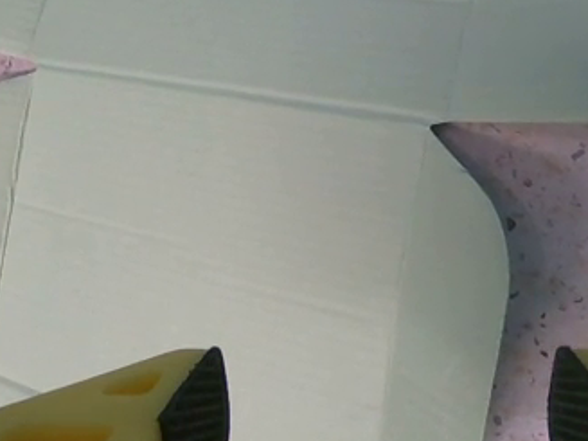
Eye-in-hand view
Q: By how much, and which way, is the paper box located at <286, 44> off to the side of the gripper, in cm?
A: left: 2.9 cm
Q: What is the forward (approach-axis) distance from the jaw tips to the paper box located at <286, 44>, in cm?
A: 12.8 cm
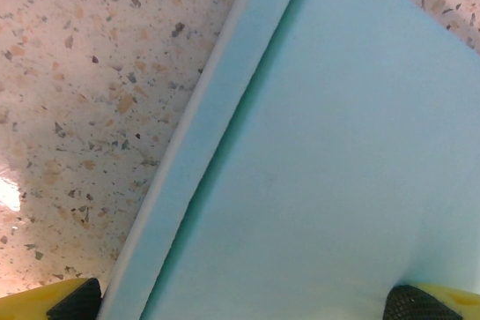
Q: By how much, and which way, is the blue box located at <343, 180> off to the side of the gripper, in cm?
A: right: 2.3 cm
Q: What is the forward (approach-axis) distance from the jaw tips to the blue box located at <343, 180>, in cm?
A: 0.8 cm
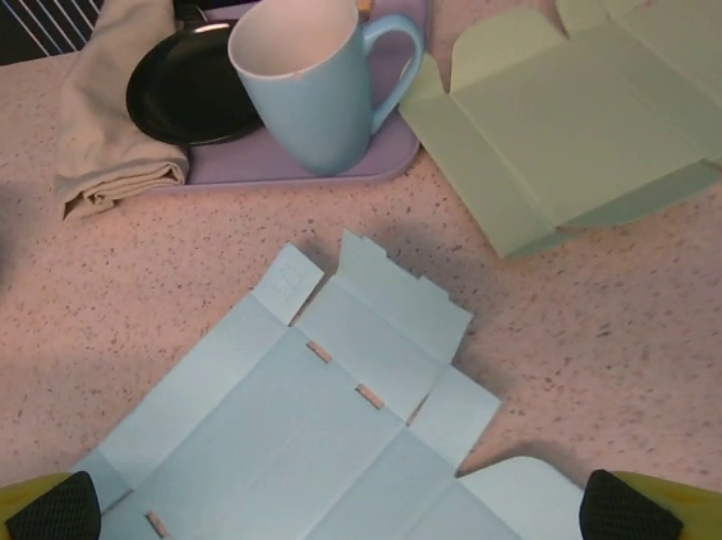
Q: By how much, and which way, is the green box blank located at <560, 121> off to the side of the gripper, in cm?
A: right: 15.5 cm
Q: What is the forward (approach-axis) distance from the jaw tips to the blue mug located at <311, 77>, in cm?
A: 24.8 cm
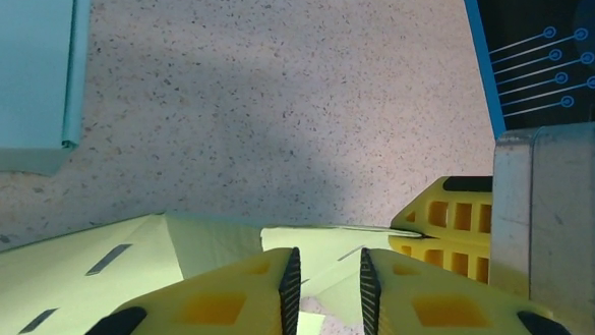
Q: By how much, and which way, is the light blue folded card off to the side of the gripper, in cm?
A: left: 13.9 cm
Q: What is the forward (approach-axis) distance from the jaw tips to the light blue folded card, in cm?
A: 10.8 cm
